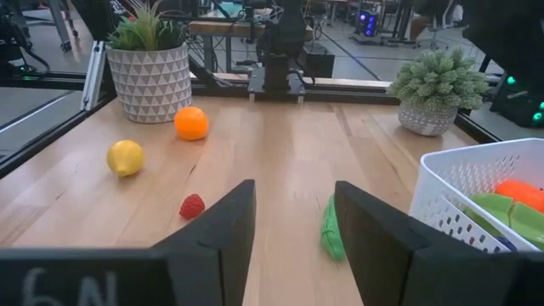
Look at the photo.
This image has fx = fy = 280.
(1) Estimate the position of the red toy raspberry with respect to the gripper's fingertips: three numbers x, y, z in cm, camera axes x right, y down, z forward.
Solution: [-9.4, 4.2, 18.8]
